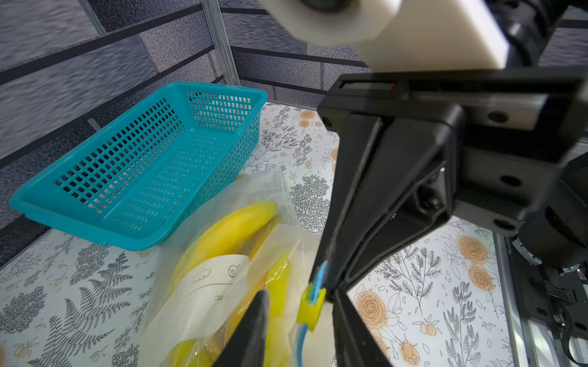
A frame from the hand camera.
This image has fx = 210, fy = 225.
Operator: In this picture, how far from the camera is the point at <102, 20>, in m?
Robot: 0.398 meters
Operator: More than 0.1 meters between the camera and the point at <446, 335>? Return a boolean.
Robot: true
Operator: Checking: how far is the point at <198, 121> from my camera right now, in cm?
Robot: 52.2 centimeters
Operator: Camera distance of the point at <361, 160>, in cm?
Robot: 8.9 centimeters
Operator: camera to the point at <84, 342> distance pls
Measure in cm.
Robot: 26.3 centimeters
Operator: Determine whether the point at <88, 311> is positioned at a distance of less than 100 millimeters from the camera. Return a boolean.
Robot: false
